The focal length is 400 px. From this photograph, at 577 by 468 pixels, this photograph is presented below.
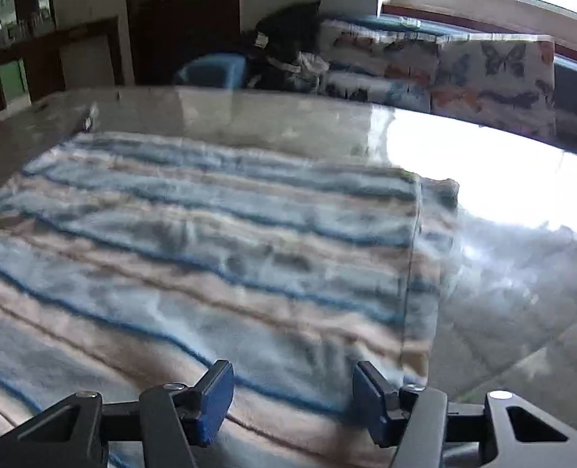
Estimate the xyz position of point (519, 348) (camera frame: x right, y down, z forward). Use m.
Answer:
(0.128, 0.060, 0.186)

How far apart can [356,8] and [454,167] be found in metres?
1.851

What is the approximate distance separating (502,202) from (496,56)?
1589 mm

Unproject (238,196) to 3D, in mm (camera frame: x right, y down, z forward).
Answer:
(-40, -30, 315)

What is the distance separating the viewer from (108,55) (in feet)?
8.108

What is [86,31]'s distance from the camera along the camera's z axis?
7.144 ft

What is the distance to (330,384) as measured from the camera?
165 mm

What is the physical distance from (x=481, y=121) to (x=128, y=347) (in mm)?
1728

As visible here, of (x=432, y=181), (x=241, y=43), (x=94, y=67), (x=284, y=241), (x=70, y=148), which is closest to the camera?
(x=284, y=241)

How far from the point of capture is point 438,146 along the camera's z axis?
41.5 centimetres

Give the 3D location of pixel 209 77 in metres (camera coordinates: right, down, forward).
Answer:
(-0.302, -0.612, 1.434)

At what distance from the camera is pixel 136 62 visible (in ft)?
8.222

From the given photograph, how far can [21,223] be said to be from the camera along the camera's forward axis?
11.11 inches

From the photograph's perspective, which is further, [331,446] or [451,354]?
[451,354]

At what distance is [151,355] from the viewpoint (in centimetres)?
18.0

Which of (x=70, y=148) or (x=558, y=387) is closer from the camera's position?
(x=558, y=387)

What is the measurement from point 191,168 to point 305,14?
68.48 inches

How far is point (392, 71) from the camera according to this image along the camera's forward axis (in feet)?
5.487

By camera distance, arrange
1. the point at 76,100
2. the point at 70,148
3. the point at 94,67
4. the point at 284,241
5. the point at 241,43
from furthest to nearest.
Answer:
the point at 94,67 > the point at 241,43 > the point at 76,100 > the point at 70,148 > the point at 284,241

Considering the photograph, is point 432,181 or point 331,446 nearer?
point 331,446

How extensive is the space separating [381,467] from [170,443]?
10.8cm

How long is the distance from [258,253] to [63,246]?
0.146 metres

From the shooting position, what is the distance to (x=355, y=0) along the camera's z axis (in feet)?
5.941
